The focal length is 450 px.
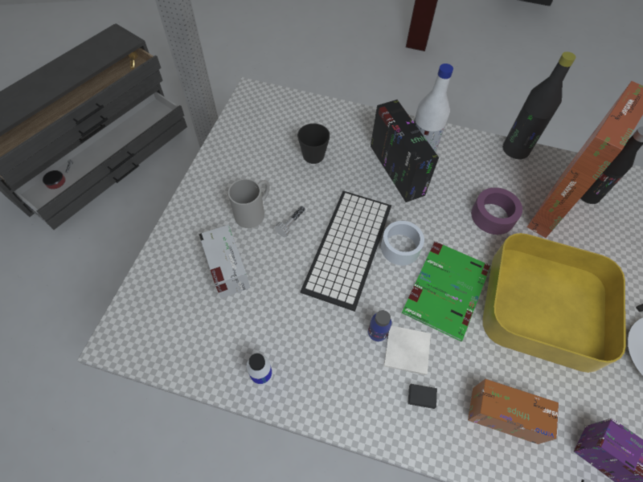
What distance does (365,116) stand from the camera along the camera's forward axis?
4.326 ft

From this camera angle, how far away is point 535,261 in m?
1.081

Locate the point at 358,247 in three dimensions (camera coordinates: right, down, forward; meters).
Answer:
(0.088, 0.014, 1.075)

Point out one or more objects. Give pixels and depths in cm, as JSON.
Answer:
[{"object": "bin", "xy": [556, 303], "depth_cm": 102.7}, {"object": "bottle", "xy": [538, 111], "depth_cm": 110.5}]

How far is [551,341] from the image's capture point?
0.981m

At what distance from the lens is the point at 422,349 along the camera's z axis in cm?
95.9

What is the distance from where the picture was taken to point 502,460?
0.862m

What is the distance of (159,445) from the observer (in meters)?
1.579

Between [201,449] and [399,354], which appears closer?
[399,354]

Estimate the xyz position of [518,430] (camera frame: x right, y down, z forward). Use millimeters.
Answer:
(366, 353, 844)

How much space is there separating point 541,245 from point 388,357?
0.446 meters

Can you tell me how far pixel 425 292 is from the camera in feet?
3.367

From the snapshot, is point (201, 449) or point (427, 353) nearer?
point (427, 353)

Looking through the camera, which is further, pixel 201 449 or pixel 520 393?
pixel 201 449

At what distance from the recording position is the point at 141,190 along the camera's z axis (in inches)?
84.07

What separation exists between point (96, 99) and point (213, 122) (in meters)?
0.478

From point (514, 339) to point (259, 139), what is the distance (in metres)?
0.819

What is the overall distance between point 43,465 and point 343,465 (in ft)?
3.335
